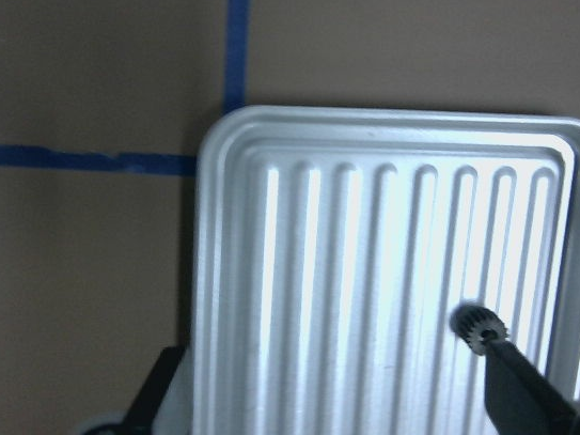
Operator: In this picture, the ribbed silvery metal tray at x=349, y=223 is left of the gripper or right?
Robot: right
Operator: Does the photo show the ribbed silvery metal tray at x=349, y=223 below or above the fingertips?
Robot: above
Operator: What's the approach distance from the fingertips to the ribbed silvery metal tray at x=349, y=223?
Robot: 3.5in
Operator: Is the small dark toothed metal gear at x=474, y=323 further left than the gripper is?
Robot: no
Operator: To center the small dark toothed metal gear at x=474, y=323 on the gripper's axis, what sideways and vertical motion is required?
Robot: right: 3.0in, down: 1.0in
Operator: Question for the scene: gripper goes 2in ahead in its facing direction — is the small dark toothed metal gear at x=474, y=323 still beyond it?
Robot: yes
